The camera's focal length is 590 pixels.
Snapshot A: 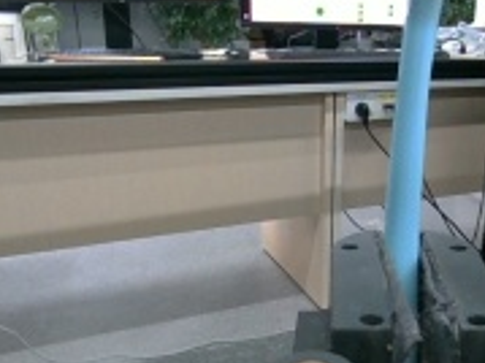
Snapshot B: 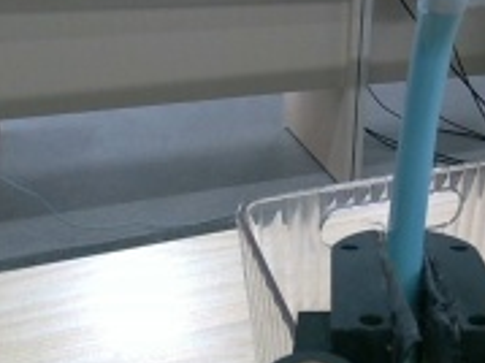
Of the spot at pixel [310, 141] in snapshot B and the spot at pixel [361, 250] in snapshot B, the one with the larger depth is the spot at pixel [310, 141] in snapshot B.
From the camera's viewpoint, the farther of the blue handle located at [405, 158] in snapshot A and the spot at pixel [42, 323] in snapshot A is the spot at pixel [42, 323] in snapshot A.
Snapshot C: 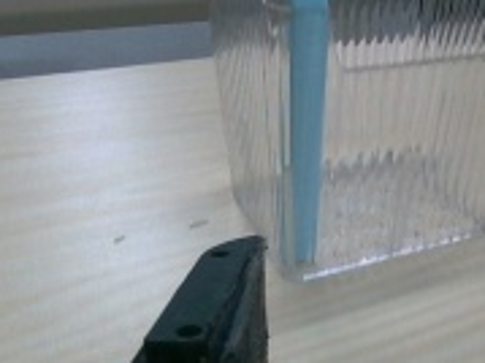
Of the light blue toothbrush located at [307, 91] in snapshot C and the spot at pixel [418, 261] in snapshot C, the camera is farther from the spot at pixel [418, 261] in snapshot C.
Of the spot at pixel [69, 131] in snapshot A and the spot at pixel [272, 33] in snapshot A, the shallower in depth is the spot at pixel [69, 131] in snapshot A.
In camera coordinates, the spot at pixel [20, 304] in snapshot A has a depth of 1.97 m.
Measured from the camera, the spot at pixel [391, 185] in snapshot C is 0.21 m away.
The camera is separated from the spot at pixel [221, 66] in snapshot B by 1.57 m.
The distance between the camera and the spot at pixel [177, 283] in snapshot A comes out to 2.08 m.
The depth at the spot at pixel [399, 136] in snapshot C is 0.20 m.
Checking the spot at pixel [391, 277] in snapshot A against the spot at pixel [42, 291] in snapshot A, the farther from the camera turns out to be the spot at pixel [42, 291] in snapshot A.
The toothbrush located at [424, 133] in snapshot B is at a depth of 0.09 m.
